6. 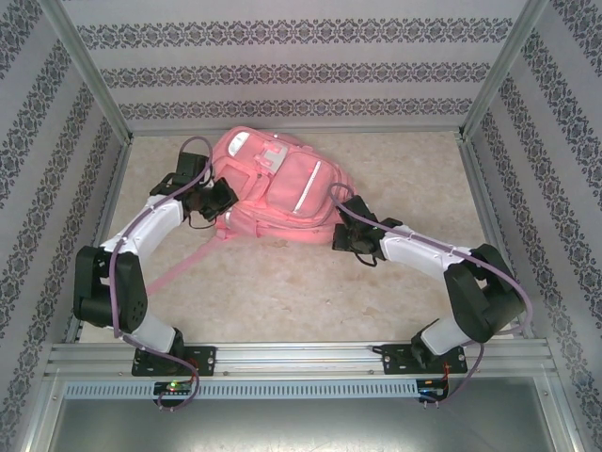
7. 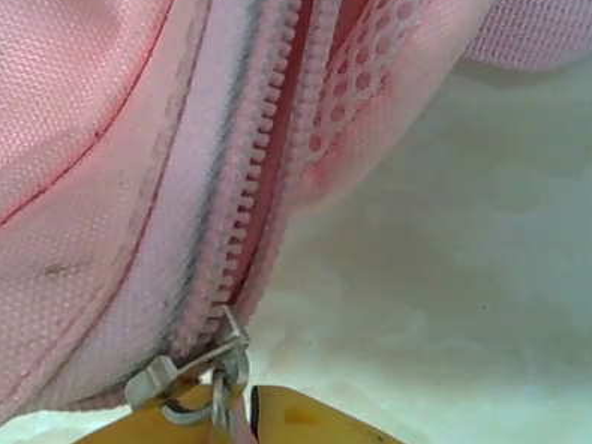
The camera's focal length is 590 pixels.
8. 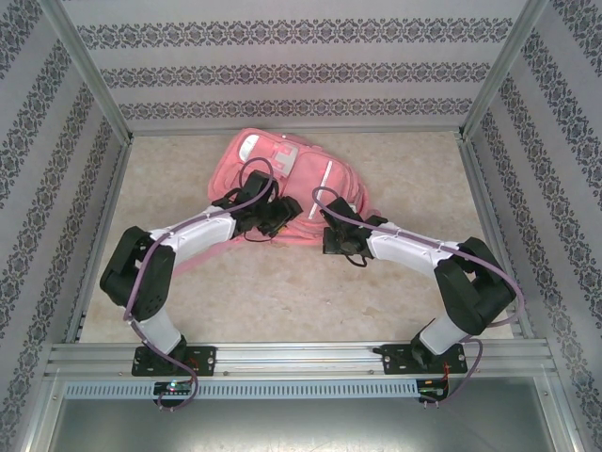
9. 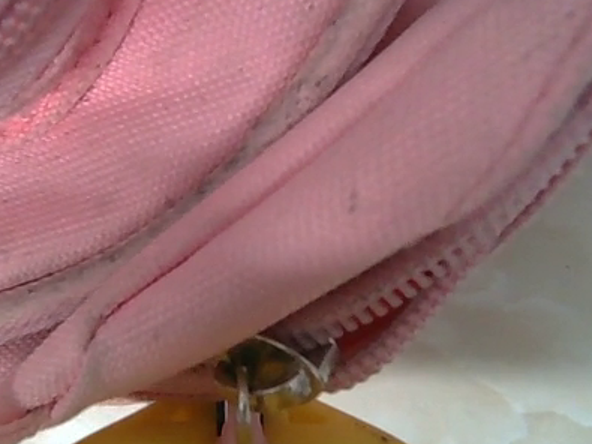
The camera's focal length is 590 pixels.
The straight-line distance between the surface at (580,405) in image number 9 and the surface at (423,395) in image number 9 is 3.4 centimeters.
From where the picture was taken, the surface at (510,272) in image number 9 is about 13.7 centimeters away.
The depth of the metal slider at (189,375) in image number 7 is 8.8 centimeters.
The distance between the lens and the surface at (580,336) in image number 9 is 13.7 centimeters.
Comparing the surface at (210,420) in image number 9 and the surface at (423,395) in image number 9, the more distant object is the surface at (423,395) in image number 9.
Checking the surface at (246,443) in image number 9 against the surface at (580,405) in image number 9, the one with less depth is the surface at (246,443) in image number 9.
